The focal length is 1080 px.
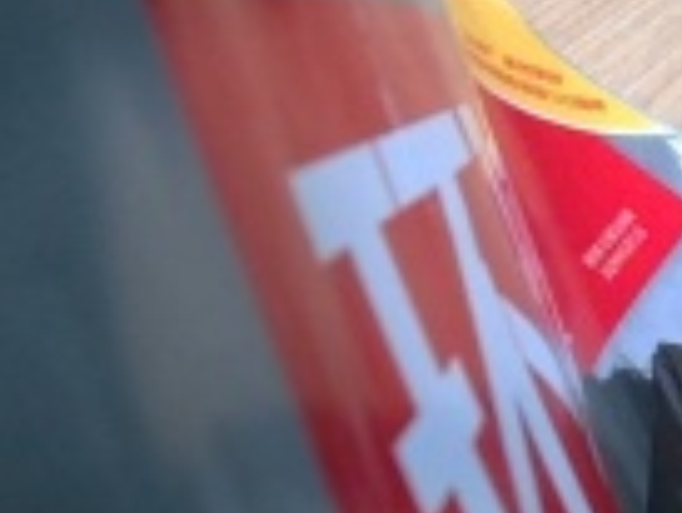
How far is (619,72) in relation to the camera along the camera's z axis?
22.4 cm

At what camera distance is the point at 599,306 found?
0.186m

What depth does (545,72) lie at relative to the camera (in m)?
0.216

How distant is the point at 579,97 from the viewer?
213 mm

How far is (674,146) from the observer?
210mm
